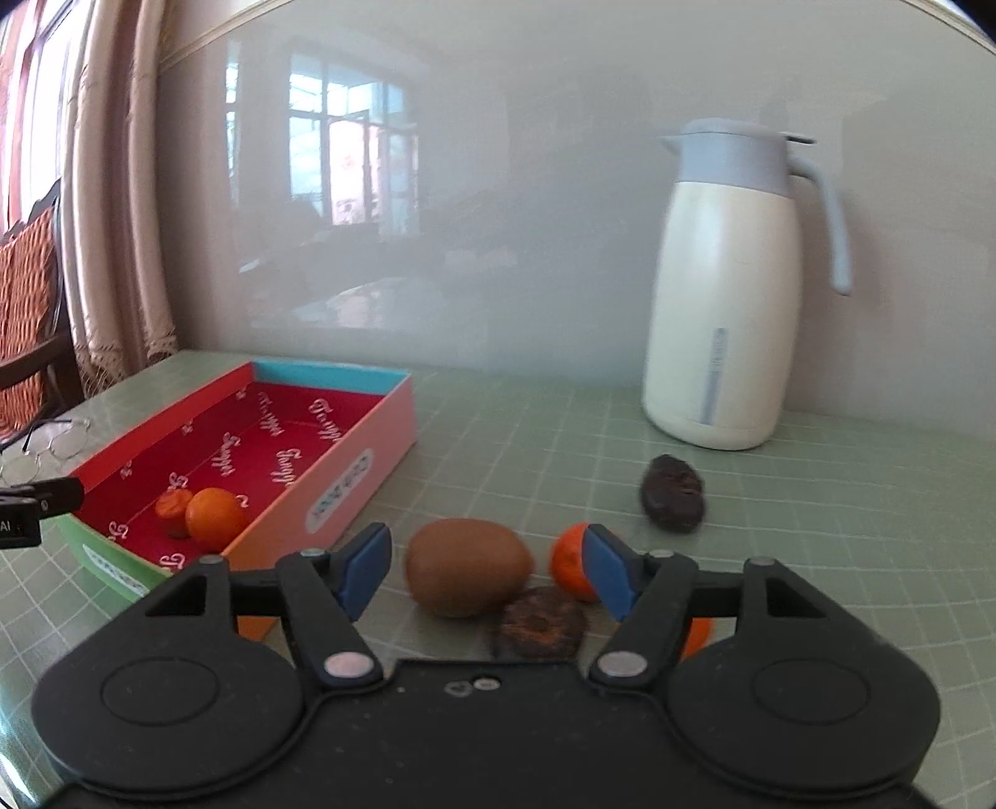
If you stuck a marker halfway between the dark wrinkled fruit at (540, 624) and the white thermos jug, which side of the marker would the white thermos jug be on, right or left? Right
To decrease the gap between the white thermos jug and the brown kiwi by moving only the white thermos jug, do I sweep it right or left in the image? Left
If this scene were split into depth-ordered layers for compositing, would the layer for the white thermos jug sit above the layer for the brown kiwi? No
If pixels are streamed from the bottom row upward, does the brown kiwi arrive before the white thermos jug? Yes
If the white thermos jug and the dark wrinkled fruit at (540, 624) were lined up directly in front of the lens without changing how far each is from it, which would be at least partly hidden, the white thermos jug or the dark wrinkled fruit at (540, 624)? The white thermos jug
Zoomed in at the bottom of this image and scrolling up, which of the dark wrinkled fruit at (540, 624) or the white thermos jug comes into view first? The dark wrinkled fruit
